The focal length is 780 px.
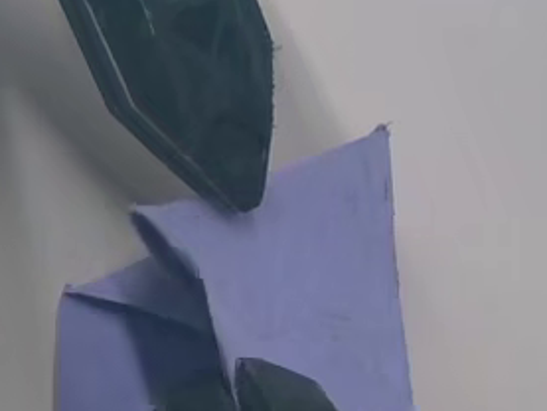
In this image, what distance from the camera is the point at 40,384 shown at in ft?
0.376

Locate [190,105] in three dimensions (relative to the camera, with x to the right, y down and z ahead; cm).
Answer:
(-1.4, -1.6, 13.1)

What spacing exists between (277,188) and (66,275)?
47 millimetres

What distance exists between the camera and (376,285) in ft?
0.514

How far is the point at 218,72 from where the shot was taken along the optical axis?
13.2cm

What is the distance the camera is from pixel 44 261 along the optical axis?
13.1 centimetres

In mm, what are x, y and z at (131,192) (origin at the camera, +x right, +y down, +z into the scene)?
(-28, -2, 151)

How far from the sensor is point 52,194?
0.467 feet

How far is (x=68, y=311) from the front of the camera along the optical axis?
4.91 inches

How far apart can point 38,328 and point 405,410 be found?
2.71 inches

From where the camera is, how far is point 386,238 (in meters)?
0.167

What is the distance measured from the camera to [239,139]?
13.7 centimetres

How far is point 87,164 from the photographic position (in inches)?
5.95

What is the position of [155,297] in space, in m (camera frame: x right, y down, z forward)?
(-0.020, 0.015, 0.128)
